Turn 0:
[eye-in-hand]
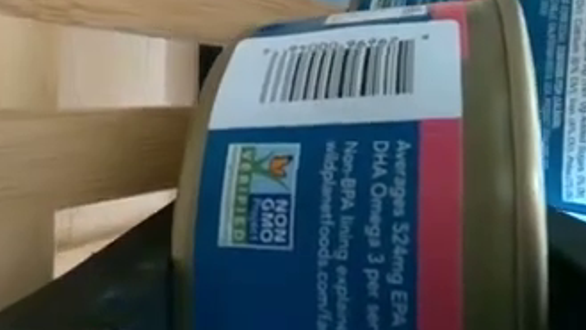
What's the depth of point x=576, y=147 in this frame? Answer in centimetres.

12.9cm, roughly.

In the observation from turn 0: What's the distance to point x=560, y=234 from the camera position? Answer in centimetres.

Its depth is about 8.3cm.

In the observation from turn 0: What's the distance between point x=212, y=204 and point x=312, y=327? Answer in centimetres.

It's about 2.1cm.

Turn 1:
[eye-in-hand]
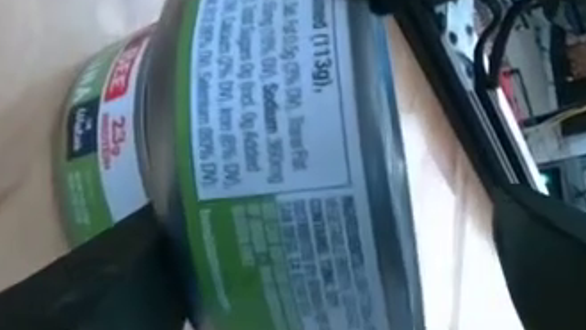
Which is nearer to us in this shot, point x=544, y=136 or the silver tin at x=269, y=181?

The silver tin at x=269, y=181 is closer to the camera.

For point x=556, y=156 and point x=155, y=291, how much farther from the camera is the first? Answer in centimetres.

Roughly 349.8cm.

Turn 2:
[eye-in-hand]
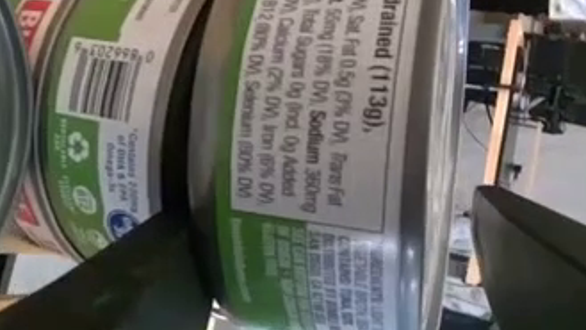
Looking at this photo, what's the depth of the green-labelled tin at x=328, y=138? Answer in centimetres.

It's roughly 8.0cm from the lens.

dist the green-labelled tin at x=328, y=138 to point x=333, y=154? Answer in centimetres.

The distance is about 0.2cm.

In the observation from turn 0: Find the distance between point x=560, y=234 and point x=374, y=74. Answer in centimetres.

approx 3.5cm

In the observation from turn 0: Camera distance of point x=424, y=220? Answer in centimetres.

Estimated at 7.2cm.

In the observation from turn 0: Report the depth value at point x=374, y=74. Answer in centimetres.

Maybe 8.1cm.

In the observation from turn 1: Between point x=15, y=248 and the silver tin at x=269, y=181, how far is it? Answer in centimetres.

Just about 7.6cm.

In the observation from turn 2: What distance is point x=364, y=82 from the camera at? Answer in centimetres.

Looks like 8.0cm.

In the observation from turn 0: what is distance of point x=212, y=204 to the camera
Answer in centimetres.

Estimated at 7.9cm.

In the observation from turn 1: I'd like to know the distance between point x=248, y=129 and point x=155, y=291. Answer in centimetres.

I'd say 2.7cm.

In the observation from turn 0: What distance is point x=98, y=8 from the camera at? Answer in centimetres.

Looks like 8.8cm.

